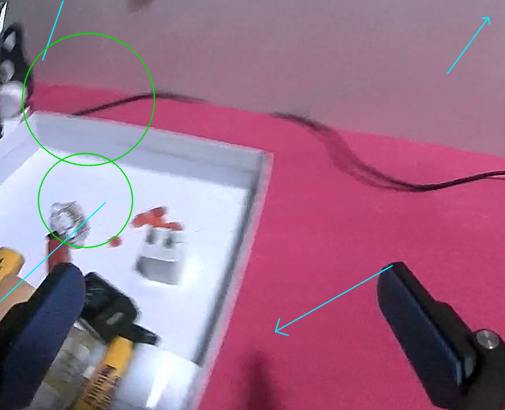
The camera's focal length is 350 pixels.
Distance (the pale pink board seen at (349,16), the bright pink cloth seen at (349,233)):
225 mm
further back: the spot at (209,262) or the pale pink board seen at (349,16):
the pale pink board seen at (349,16)
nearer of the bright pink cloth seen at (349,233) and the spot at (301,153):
the bright pink cloth seen at (349,233)
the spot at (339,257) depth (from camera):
262 mm
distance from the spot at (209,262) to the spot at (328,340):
100 mm
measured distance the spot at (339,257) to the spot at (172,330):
133 mm
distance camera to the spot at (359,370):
196 mm
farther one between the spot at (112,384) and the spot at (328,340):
the spot at (328,340)
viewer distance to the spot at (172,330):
208 mm
